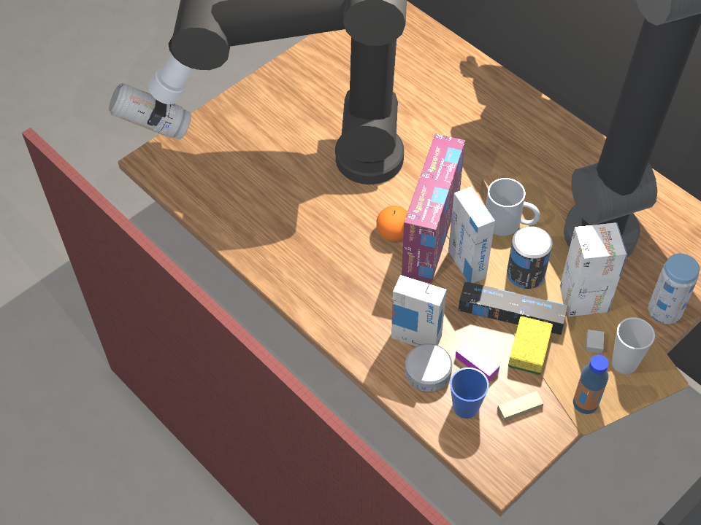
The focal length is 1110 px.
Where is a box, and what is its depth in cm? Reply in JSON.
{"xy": [417, 312], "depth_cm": 196.7}
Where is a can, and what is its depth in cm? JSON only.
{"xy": [428, 367], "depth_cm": 199.5}
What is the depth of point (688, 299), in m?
2.030
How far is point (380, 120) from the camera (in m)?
2.171
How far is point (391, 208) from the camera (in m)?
2.168
